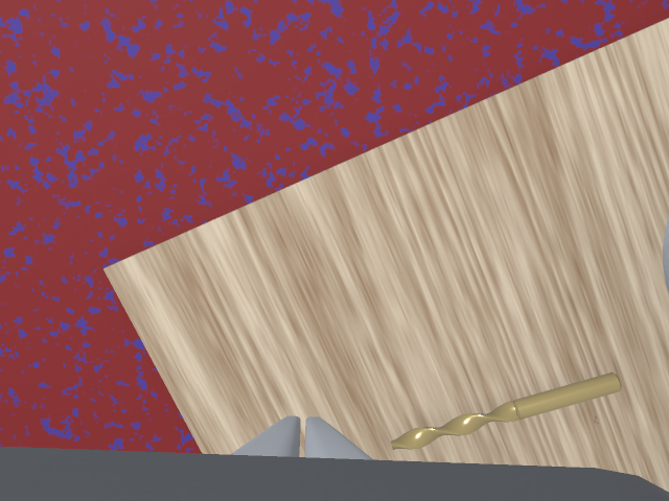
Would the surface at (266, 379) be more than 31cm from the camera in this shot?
nope
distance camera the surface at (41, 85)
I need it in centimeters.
14.2
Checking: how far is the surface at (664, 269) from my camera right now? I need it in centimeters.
15.9
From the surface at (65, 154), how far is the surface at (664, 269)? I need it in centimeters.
14.0
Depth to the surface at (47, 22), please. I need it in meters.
0.139
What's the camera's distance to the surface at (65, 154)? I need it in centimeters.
14.6
